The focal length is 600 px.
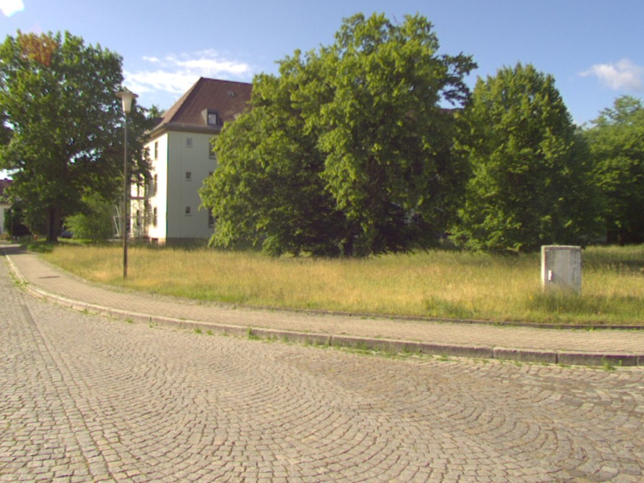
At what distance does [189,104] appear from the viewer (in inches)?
2541

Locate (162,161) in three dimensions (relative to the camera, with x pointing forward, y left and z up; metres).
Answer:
(60.17, 16.40, 7.96)

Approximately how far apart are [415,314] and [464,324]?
33.6 inches

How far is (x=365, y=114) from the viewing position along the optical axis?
2667cm

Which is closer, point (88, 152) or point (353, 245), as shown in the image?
point (353, 245)

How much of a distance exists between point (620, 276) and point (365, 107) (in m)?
14.4

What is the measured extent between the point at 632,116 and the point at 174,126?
173ft

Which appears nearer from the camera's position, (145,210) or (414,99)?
(414,99)

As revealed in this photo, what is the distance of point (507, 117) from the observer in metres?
38.3

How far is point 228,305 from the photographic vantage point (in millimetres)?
12128

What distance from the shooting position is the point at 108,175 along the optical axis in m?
48.6

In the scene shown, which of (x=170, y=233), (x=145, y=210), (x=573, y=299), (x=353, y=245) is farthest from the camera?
(x=145, y=210)

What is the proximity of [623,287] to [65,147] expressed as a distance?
142 feet

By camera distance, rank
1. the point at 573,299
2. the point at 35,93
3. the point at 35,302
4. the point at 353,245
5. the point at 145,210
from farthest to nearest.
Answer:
the point at 145,210 → the point at 35,93 → the point at 353,245 → the point at 35,302 → the point at 573,299

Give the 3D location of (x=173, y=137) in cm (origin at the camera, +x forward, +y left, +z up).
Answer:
(5936, 1510, 1025)

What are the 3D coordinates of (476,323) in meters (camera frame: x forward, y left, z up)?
(10.02, -2.48, -1.28)

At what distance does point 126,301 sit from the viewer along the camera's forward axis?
13.4 m

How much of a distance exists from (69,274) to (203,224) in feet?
130

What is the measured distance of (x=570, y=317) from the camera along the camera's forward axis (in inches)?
392

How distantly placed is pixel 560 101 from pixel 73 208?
3874 cm

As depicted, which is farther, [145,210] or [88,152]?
[145,210]

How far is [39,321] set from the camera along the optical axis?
1043 centimetres

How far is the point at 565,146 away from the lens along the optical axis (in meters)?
37.5
